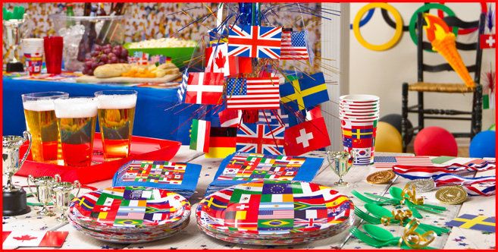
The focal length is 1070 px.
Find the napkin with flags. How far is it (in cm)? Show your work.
Position in the image: (263, 168)
Edges: (216, 173), (322, 162)
Apparent span = √((322 - 216)² + (173 - 162)²) = 107 px
Physical span ≈ 18.5 cm
Distance = focal length · physical span / apparent span = 1070 · 18.5 / 107 = 185.0 cm
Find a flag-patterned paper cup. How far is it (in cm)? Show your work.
Position in the image: (359, 140)
Edges: (355, 121), (364, 165)
Apparent span = √((364 - 355)² + (165 - 121)²) = 45 px
Physical span ≈ 8.3 cm
Distance = focal length · physical span / apparent span = 1070 · 8.3 / 45 = 197.4 cm
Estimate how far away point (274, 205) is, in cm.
162.8
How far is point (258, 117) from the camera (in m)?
1.993
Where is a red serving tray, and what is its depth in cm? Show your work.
Position in the image: (101, 166)
Edges: (16, 174), (180, 145)
Apparent span = √((180 - 16)² + (174 - 145)²) = 167 px
Physical span ≈ 29.2 cm
Distance = focal length · physical span / apparent span = 1070 · 29.2 / 167 = 187.1 cm
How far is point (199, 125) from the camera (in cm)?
200.8
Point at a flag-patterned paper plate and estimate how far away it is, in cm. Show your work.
Position in the image: (274, 210)
Edges: (195, 212), (353, 209)
Apparent span = √((353 - 195)² + (212 - 209)²) = 158 px
Physical span ≈ 23.7 cm
Distance = focal length · physical span / apparent span = 1070 · 23.7 / 158 = 160.5 cm
